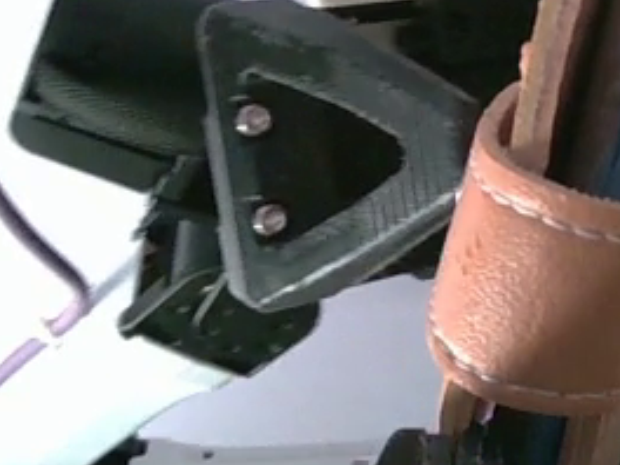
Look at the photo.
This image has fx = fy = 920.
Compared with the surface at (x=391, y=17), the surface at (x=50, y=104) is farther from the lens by 1.8 inches.
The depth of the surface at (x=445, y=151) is 5.8 inches.
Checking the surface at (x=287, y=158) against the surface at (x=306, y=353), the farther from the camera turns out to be the surface at (x=306, y=353).
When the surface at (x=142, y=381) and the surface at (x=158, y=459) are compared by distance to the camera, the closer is the surface at (x=142, y=381).
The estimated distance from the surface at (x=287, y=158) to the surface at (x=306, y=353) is 26.5 inches.
